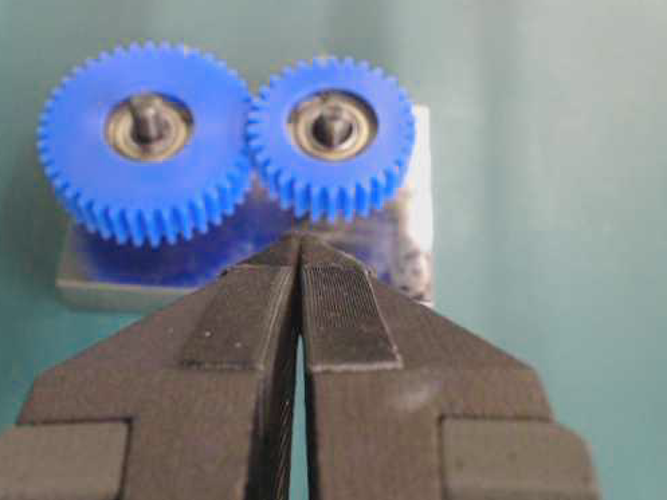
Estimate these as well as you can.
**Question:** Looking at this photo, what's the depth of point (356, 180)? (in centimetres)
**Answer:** I'd estimate 30.3 centimetres.

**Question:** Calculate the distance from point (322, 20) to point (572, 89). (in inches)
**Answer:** About 5.0 inches, straight-line.

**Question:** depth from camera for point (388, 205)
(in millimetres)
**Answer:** Approximately 354 millimetres.

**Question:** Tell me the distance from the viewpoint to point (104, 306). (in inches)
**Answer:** The depth is 13.5 inches.

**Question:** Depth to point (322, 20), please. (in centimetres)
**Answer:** About 42.6 centimetres from the camera.

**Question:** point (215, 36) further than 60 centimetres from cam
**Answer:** No.

